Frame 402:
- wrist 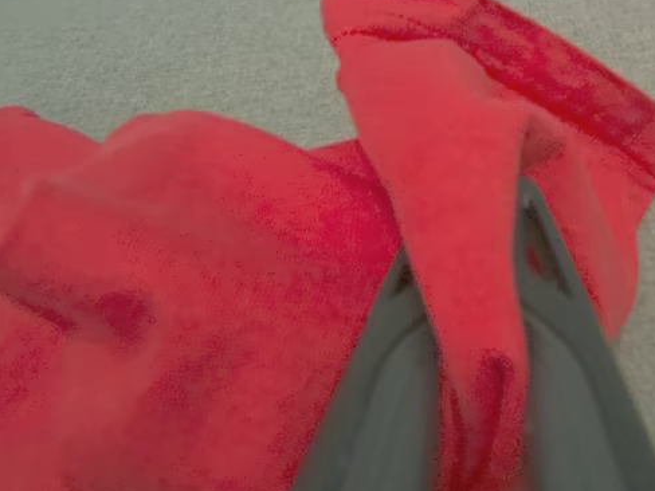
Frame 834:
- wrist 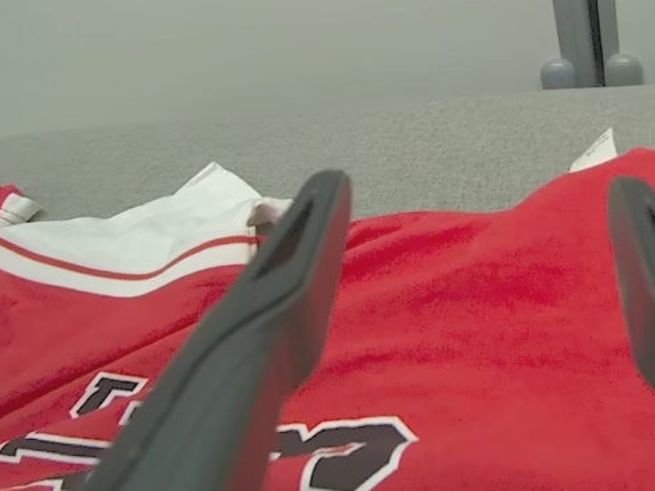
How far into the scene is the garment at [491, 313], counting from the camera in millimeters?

roughly 250 millimeters

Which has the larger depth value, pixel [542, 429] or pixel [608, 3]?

pixel [608, 3]

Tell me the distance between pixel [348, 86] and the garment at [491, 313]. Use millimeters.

roughly 587 millimeters

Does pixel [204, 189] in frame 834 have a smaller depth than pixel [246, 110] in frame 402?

no

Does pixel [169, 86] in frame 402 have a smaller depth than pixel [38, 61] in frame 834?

yes

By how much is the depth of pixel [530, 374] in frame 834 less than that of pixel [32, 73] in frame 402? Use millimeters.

85 millimeters

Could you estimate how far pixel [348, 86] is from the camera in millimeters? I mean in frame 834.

roughly 793 millimeters

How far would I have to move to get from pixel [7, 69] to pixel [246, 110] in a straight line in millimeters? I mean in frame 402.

roughly 136 millimeters

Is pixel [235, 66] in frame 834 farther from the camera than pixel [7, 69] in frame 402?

yes

